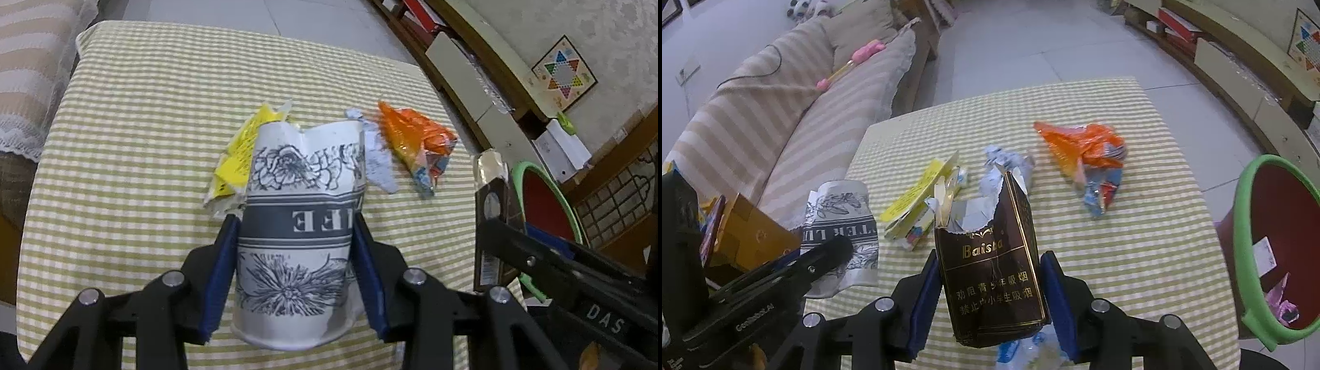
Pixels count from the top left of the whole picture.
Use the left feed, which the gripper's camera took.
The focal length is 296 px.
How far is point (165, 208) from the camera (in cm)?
22.1
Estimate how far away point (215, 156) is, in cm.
26.5
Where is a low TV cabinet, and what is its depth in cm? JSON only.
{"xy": [456, 37], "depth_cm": 131.5}
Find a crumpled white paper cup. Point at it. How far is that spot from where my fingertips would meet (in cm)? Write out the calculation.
Where the fingertips would meet: at (296, 223), depth ≈ 13.1 cm
Crumpled white paper cup: at (297, 229), depth ≈ 9.5 cm
Forward = object depth − fingertip depth = 9.5 − 13.1 = -3.6 cm
Right of the fingertips ≈ 0.1 cm
Down from the fingertips ≈ -0.7 cm
Distance = √(forward² + right² + down²) = √((-3.6)² + 0.1² + (-0.7)²) = 3.7 cm
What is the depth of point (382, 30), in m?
1.65
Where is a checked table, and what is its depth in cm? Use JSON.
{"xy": [129, 157], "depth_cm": 23.4}
